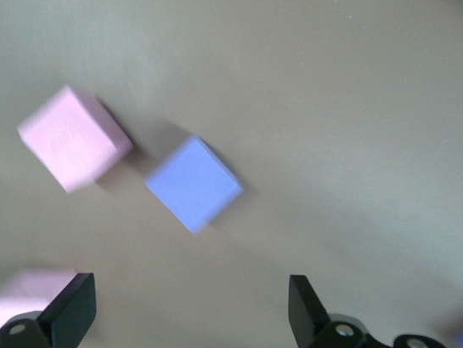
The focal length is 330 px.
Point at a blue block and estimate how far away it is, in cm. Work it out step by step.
Pixel: (191, 182)
Edge pixels: (168, 209), (219, 161)
Span in the image = √((219 - 168)² + (209 - 161)²) = 70 px
Physical span ≈ 6.1 cm
Depth = focal length · physical span / span in the image = 330 · 6.1 / 70 = 28.8 cm
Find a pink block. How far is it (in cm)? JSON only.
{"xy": [72, 134], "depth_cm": 28.3}
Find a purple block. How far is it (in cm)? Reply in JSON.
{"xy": [29, 292], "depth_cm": 32.0}
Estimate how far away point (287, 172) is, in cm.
34.7
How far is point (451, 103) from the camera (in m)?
0.336
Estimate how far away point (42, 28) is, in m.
0.326
